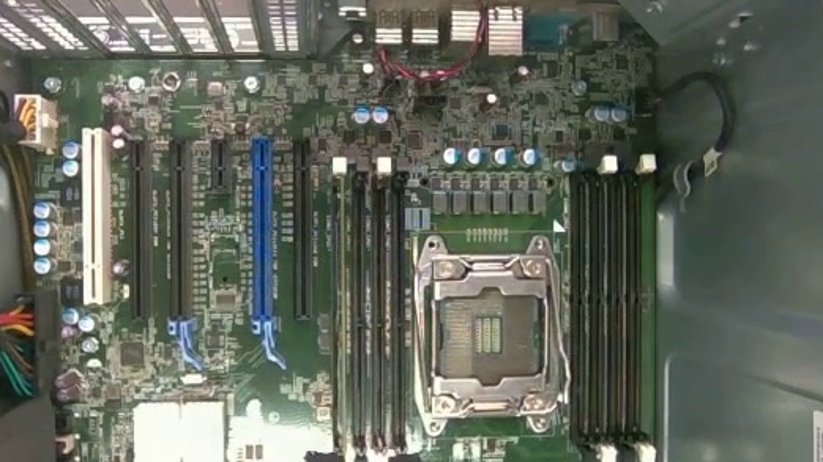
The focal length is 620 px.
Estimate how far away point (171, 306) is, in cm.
31.6
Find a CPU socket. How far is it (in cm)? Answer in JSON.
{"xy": [489, 346], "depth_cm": 32.4}
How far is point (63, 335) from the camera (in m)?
0.306
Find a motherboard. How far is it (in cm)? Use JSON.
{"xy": [308, 256], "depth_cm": 32.1}
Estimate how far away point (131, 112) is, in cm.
31.7
